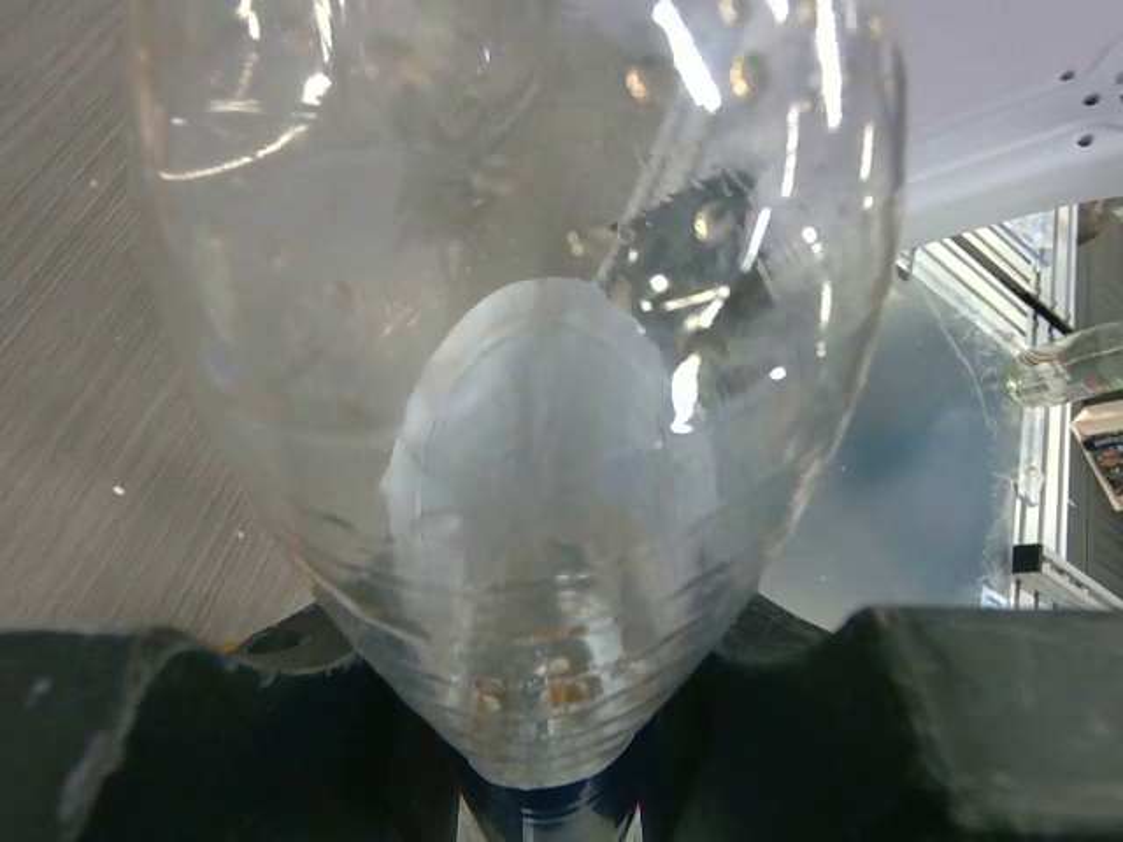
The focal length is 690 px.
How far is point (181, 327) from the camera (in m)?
0.37
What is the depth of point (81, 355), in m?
0.35
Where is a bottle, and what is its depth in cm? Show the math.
Location: (1078, 367)
Endpoints: (1060, 340), (1075, 398)
Span in the image = sqrt((1075 - 1060)^2 + (398 - 340)^2) = 60 px
Real span: about 6.2 cm
Distance = focal length * real span / span in the image = 690 * 6.2 / 60 = 71.3 cm
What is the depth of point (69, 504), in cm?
33.6
